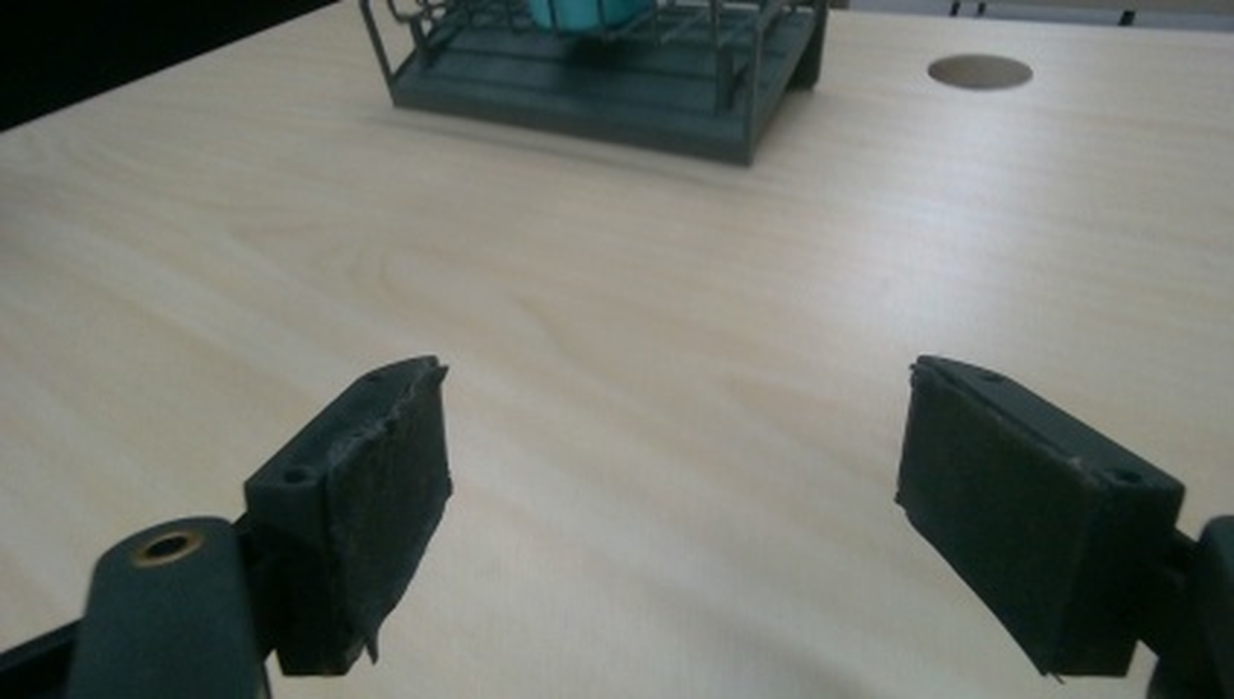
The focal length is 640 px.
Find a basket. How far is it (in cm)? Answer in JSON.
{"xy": [598, 88], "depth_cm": 33.8}
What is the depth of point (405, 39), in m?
0.48
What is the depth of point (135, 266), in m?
0.29
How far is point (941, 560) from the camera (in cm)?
15.4
